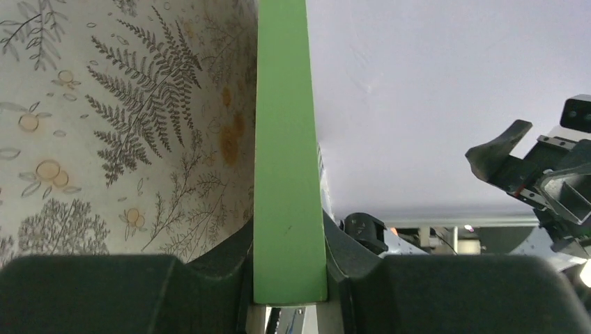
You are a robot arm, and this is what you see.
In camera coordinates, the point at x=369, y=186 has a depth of 90 centimeters.
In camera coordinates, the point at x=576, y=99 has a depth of 39 centimeters.
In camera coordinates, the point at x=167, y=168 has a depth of 23 centimeters.
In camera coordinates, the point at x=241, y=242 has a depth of 9 centimeters.
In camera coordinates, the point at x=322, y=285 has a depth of 8 centimeters.
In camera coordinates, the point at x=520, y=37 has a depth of 61 centimeters.
